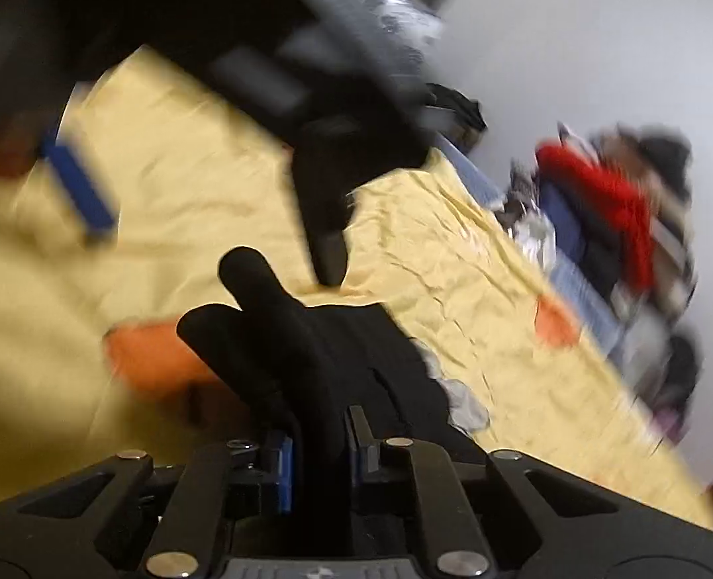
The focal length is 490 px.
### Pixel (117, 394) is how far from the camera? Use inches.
6.2

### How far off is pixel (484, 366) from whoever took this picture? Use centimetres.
37.8

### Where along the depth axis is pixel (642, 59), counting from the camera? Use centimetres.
220.8

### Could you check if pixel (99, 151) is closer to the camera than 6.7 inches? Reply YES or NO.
NO

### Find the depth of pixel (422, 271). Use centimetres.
42.6

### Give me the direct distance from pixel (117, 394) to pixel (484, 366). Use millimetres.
289

